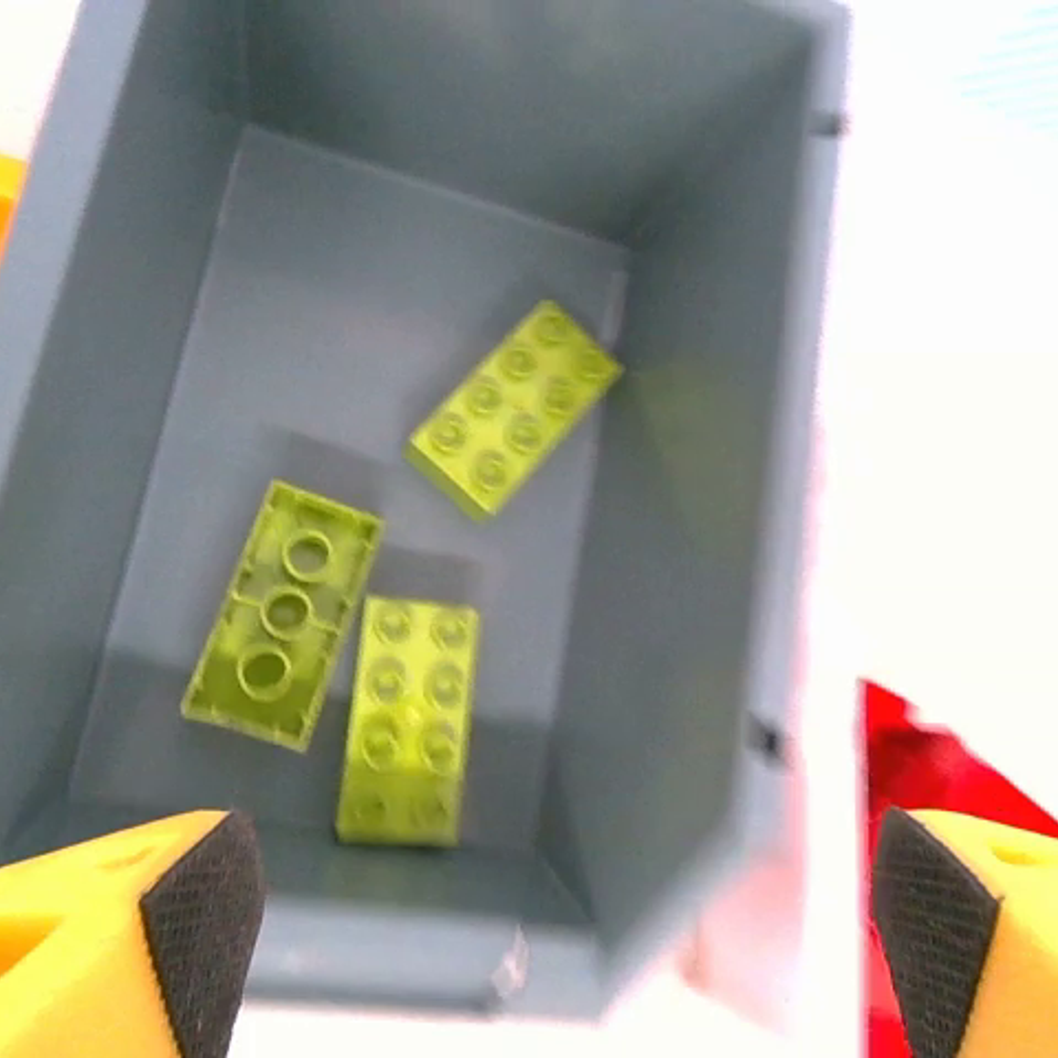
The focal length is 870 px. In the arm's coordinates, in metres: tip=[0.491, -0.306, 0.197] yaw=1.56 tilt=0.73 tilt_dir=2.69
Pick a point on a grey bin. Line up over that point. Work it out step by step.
Grey bin: at (717, 576)
Where the gripper would land: (363, 769)
Gap right in the picture: about 0.065 m
Gap up in the picture: about 0.044 m
Picture right, in the arm's axes = (cos(yaw), sin(yaw)) = (cos(1.56), sin(1.56)) = (0.011, 1.000)
Picture up, in the arm's axes = (-sin(yaw), cos(yaw)) = (-1.000, 0.011)
Move = gap right * picture right + gap up * picture up = 0.065 * (0.011, 1.000) + 0.044 * (-1.000, 0.011) = (-0.043, 0.065) m
Target = tip + move = (0.491, -0.306) + (-0.043, 0.065) = (0.448, -0.241) m
Distance to move = sqrt((-0.043)^2 + 0.065^2) = 0.078 m
Lined up already (within 0.02 m)? 0.078 >= 0.02, so no
